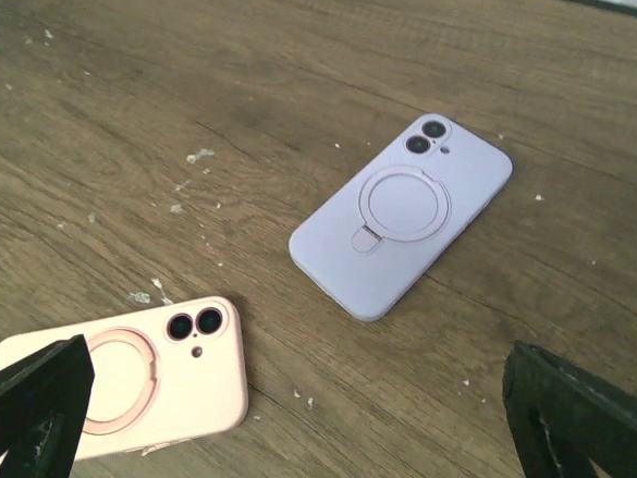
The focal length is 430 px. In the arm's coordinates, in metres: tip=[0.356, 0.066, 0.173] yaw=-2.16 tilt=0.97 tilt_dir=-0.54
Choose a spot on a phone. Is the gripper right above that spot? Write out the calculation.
Phone: at (369, 243)
Going straight down, the gripper lands at: (323, 425)
Gap right in the image ≈ 0.031 m
Gap up in the image ≈ 0.101 m
Image right, in the arm's axes = (cos(yaw), sin(yaw)) = (cos(-2.16), sin(-2.16)) = (-0.556, -0.831)
Image up, in the arm's axes = (-sin(yaw), cos(yaw)) = (0.831, -0.556)
Move = gap right * image right + gap up * image up = 0.031 * (-0.556, -0.831) + 0.101 * (0.831, -0.556) = (0.067, -0.082) m
Target = tip + move = (0.356, 0.066) + (0.067, -0.082) = (0.423, -0.016) m
Distance to move = sqrt(0.067^2 + (-0.082)^2) = 0.106 m
Lined up (within 0.02 m)? 0.106 >= 0.02, so no
